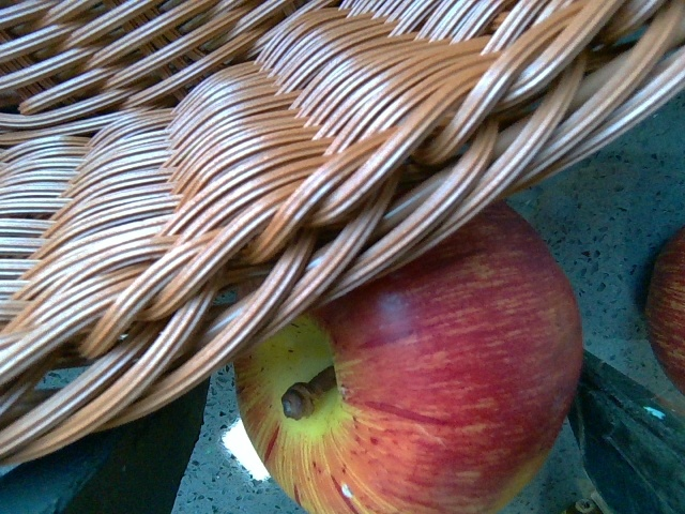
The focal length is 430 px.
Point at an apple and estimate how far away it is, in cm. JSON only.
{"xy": [436, 412], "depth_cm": 5.9}
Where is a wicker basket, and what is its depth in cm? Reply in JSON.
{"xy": [146, 248], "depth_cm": 5.3}
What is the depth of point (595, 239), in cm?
14.1
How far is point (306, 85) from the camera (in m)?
0.072
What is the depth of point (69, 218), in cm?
6.9
